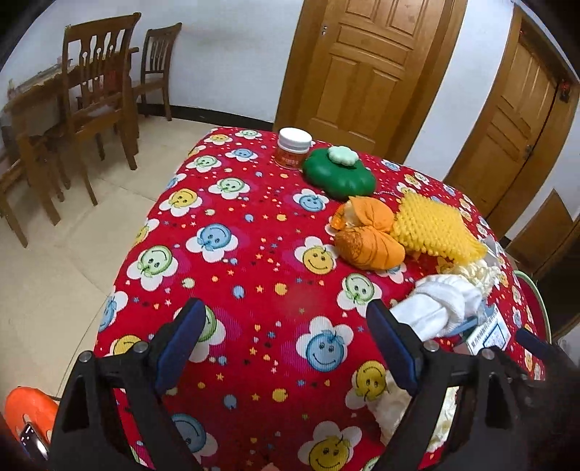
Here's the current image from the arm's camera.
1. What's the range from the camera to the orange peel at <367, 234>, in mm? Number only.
171
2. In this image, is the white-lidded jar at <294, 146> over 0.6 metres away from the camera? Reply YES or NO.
NO
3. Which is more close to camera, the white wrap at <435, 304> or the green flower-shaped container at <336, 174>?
white wrap
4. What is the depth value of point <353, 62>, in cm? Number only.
114.2
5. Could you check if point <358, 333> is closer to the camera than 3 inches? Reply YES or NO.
NO
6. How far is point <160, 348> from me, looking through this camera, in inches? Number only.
2.6
